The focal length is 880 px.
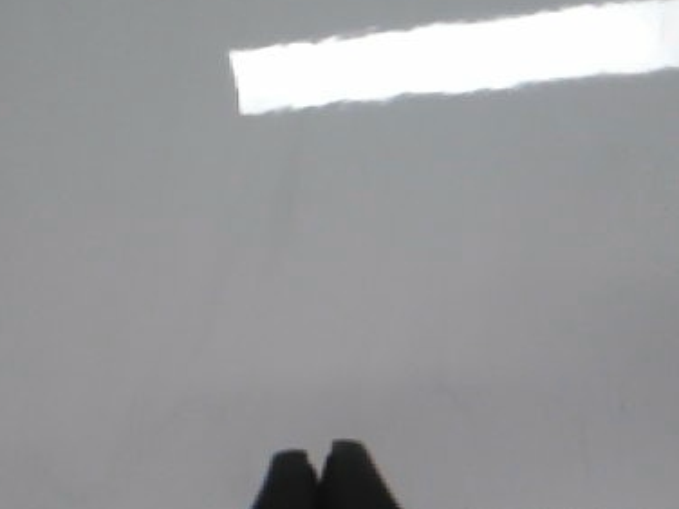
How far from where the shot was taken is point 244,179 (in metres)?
0.36

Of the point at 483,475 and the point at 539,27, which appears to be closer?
the point at 483,475

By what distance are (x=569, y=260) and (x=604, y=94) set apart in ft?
0.23

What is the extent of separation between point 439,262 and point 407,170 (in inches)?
1.59

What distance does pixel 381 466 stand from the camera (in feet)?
1.10

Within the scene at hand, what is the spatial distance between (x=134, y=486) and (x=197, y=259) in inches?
3.64

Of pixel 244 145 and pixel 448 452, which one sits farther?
pixel 244 145

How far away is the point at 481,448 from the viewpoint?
0.33 m

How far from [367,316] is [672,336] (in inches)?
4.52

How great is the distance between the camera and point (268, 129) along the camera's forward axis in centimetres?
36.9

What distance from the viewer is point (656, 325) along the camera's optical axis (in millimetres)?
336

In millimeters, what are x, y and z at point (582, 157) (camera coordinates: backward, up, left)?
(-353, 38, -96)

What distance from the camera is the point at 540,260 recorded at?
1.135ft

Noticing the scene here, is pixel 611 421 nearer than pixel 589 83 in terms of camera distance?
Yes

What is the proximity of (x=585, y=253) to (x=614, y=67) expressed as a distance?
7.8 cm

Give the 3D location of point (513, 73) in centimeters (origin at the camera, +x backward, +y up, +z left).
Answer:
(-36.4, 7.4, -7.1)

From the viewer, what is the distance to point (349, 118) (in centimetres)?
36.6

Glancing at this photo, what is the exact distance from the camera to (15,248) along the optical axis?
367mm

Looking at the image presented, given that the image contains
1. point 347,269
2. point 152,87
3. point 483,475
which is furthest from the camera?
point 152,87

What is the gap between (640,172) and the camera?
35.0cm

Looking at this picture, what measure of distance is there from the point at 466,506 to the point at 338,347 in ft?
0.25

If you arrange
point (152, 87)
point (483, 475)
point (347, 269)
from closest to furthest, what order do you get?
point (483, 475) < point (347, 269) < point (152, 87)

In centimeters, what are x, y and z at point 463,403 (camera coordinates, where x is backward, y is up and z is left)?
(-33.7, -5.7, -4.7)
